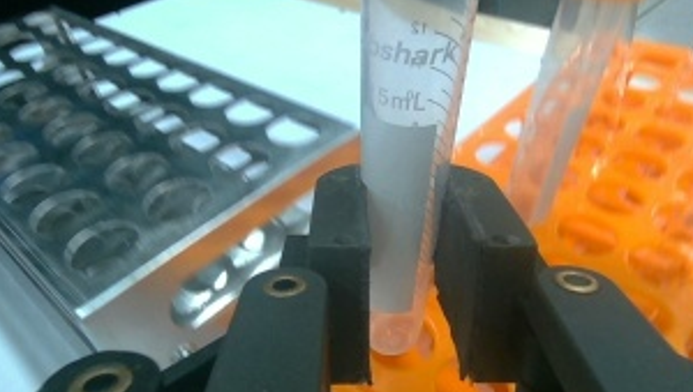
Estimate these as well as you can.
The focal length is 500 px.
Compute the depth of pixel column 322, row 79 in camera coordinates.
The camera is separated from pixel column 322, row 79 by 365 mm.
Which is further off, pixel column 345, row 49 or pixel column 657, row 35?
Between pixel column 345, row 49 and pixel column 657, row 35, the object deeper in the scene is pixel column 657, row 35.
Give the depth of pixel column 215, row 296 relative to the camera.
The camera is separated from pixel column 215, row 296 by 150 mm.
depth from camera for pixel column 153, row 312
The estimated depth of pixel column 153, row 312 from the camera is 133 mm.
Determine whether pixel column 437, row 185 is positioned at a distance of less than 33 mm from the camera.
No.
